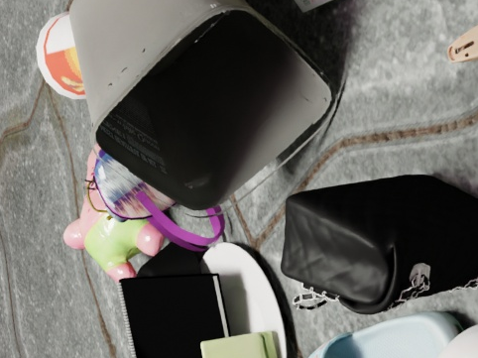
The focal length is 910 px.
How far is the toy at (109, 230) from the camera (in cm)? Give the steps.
Opposite edges: (88, 155), (159, 250)
Real span ≈ 16.5 cm
Span in pixels = sqrt((159 - 88)^2 + (250 - 155)^2) = 119 px
Depth = focal length * real span / span in pixels = 910 * 16.5 / 119 = 126.2 cm
